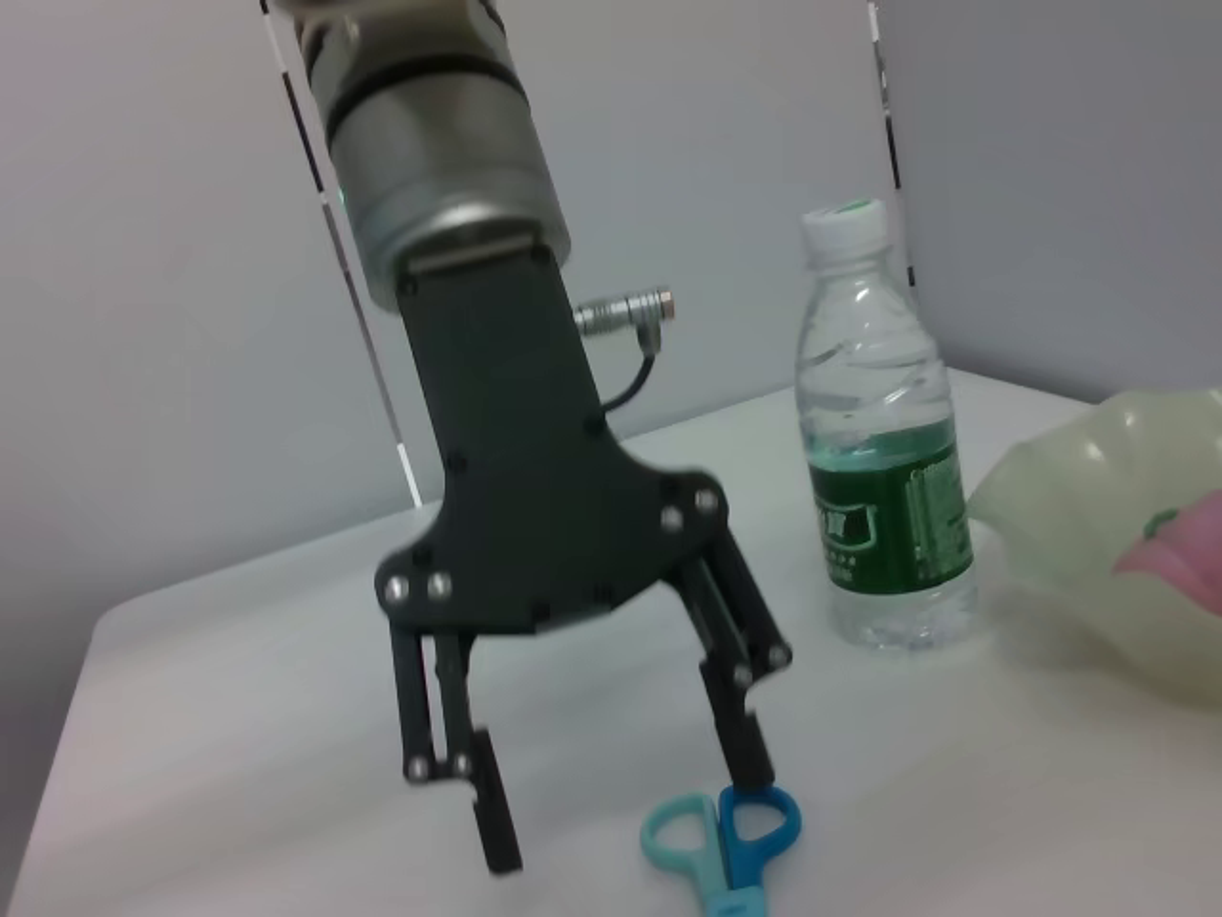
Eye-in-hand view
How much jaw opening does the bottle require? 5.7 cm
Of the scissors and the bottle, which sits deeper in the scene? The bottle
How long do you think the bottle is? 17.8 cm
